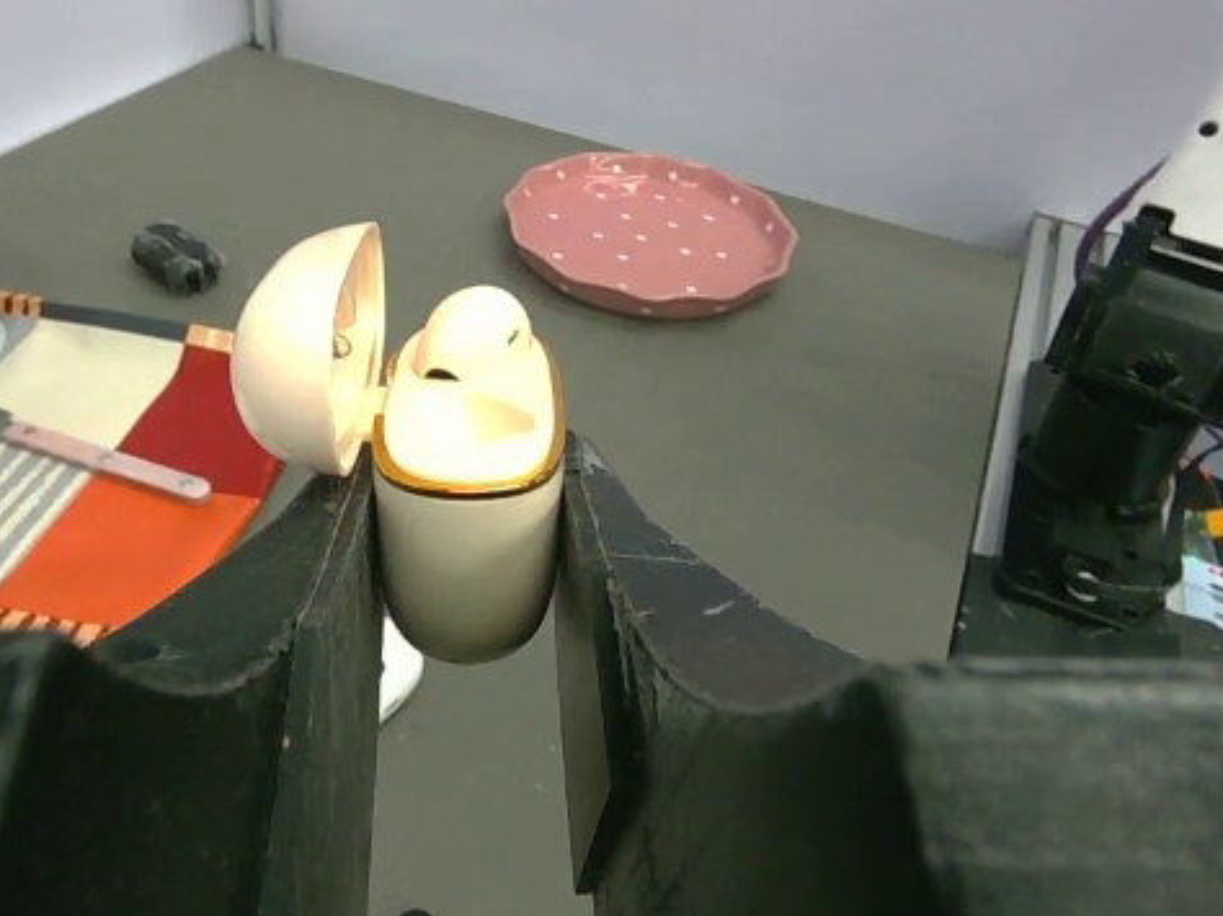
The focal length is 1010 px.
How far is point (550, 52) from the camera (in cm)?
87.9
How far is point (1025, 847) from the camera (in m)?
0.029
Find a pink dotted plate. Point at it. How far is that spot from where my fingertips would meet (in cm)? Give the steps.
Where the fingertips would meet: at (471, 462), depth ≈ 14.9 cm
Pink dotted plate: at (638, 233), depth ≈ 70.1 cm
Ahead = object depth − fingertip depth = 70.1 − 14.9 = 55.2 cm
Right of the fingertips ≈ 12.0 cm
Down from the fingertips ≈ -8.7 cm
Total distance = √(ahead² + right² + down²) = √(55.2² + 12.0² + (-8.7)²) = 57.2 cm
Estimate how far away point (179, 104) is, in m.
0.858
